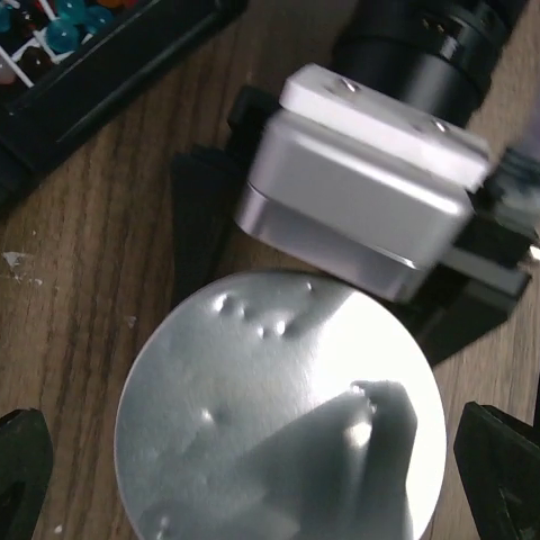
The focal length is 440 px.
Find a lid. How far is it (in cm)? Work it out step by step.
Position in the image: (258, 360)
Endpoints: (119, 405), (441, 405)
Size in pixels = 441 - 119 = 322 px
Physical size ≈ 7.7 cm
Distance = focal length × physical size / size in pixels = 440 × 7.7 / 322 = 10.5 cm
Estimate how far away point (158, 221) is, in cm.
21.2
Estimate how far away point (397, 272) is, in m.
0.087
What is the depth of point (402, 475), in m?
0.103
